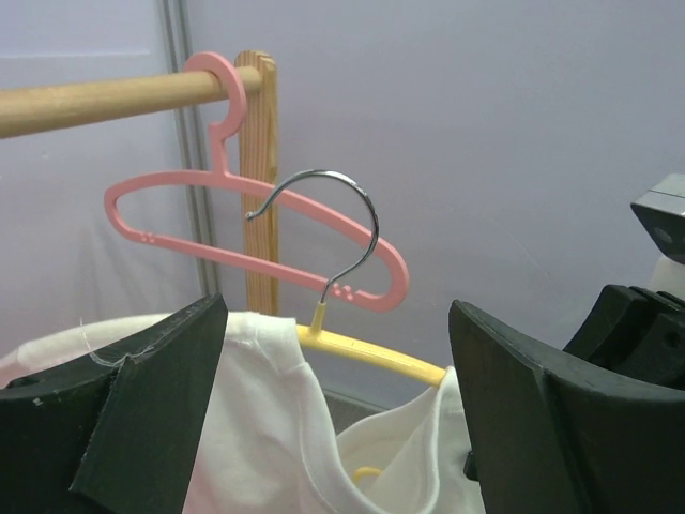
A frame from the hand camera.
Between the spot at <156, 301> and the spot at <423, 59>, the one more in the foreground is the spot at <423, 59>.
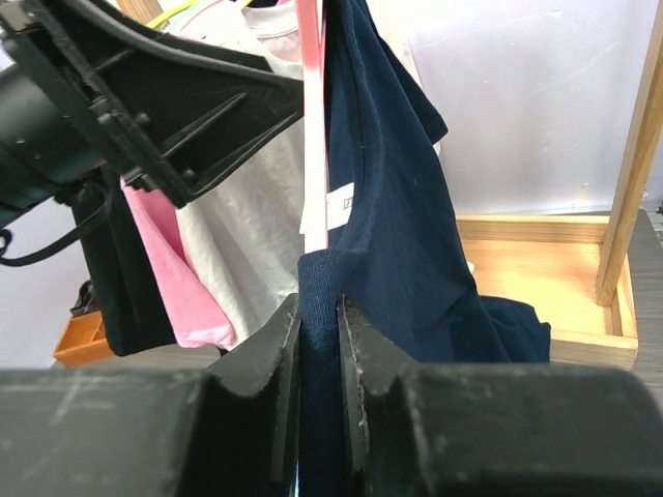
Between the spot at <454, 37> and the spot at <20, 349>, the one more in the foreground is the spot at <454, 37>.
